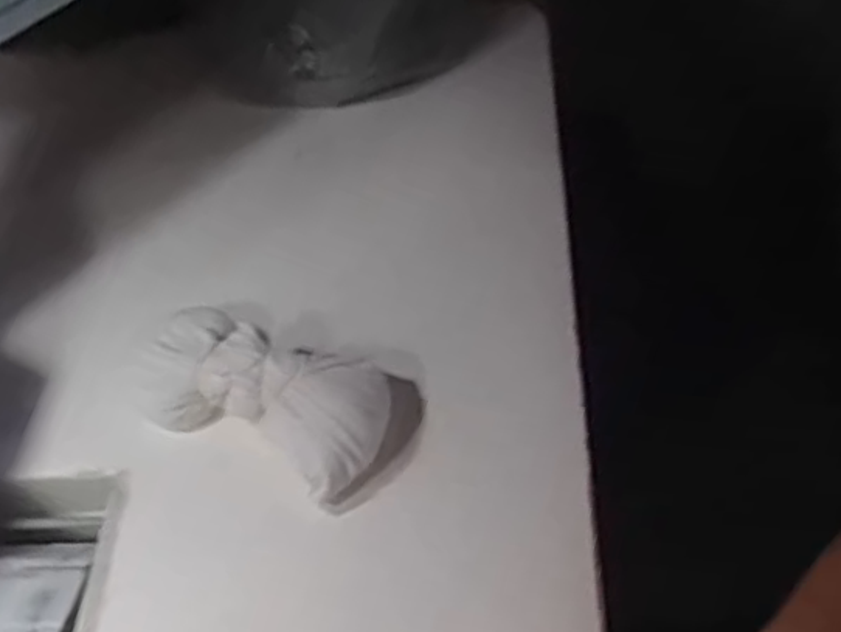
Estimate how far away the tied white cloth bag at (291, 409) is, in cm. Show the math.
Edge pixels: (155, 338), (397, 456)
Actual size ≈ 15.1 cm
Size in pixels = √((397 − 155)² + (456 − 338)²) = 269 px
Focal length ≈ 950 px
Depth = focal length × actual size / size in pixels = 950 × 15.1 / 269 = 53.3 cm
